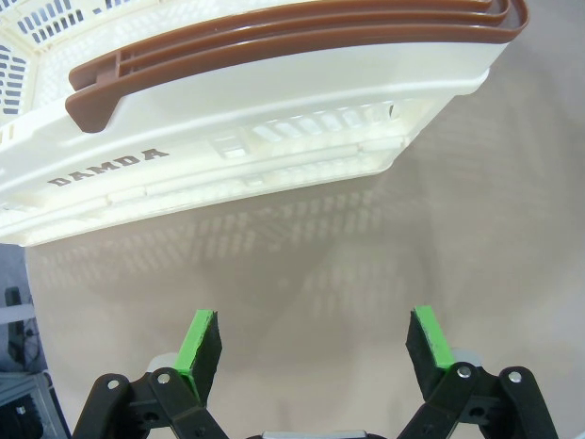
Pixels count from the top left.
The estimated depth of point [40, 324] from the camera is 27.8 cm.
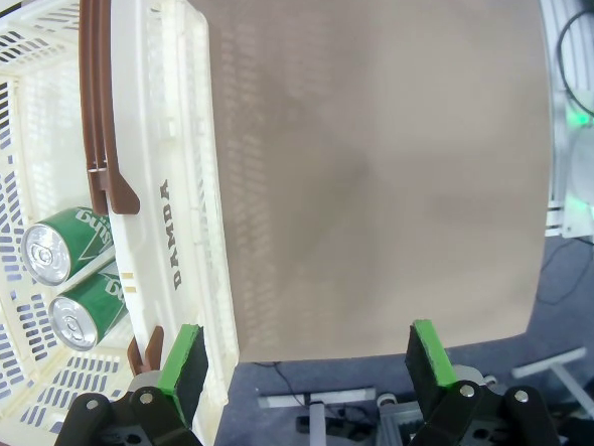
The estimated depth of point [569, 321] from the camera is 135.5 cm.
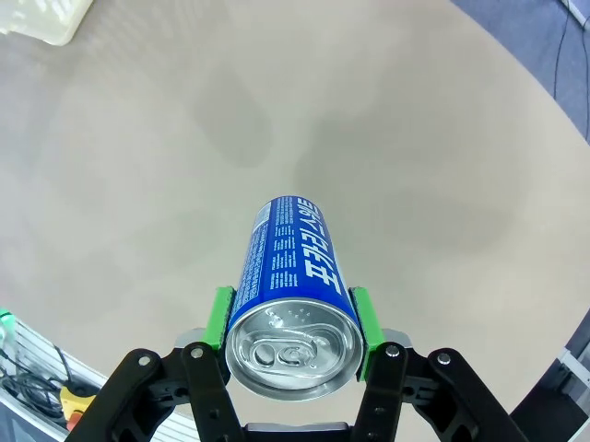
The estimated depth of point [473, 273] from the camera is 36.0 cm.
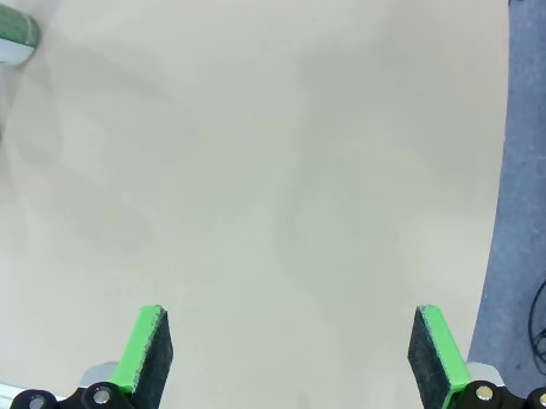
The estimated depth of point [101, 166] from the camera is 37.3 cm.
